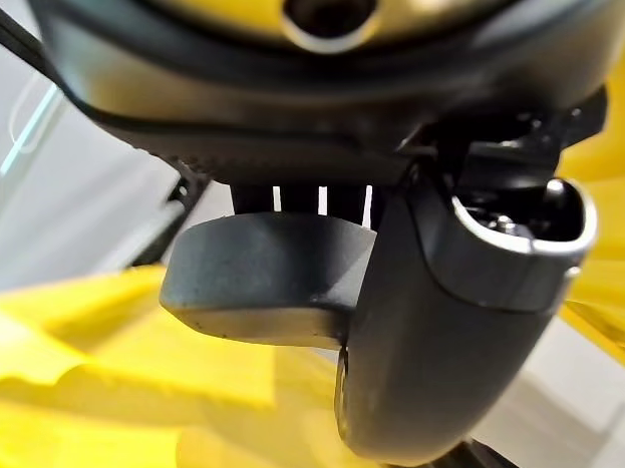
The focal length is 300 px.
<question>What's the camera's distance to the spot at pixel [439, 323] in metres? A rough figure will do. Number only.</question>
<answer>0.06</answer>
<question>I want to know how far the spot at pixel [265, 106] is from the spot at pixel [439, 323]. [metres] A rough figure will do. Number only.</question>
<answer>0.05</answer>
<question>Where along the depth axis is the spot at pixel [360, 437], counting from the camera in metres? A rough figure will do. Number only.</question>
<answer>0.08</answer>
<question>Who is nearer to the camera, the spot at pixel [229, 241] or the spot at pixel [396, 299]?</question>
<answer>spot at pixel [396, 299]</answer>
<question>Distance between the spot at pixel [360, 437] and the spot at pixel [229, 241] please
[metres] A rough figure will do. Number only.</question>
<answer>0.07</answer>
<question>Check whether the distance from the camera to the spot at pixel [263, 297] is below 0.061m. Return a boolean.</question>
<answer>False</answer>
<question>What's the camera's distance to the spot at pixel [217, 248] in metres? A rough figure will do. Number only.</question>
<answer>0.10</answer>
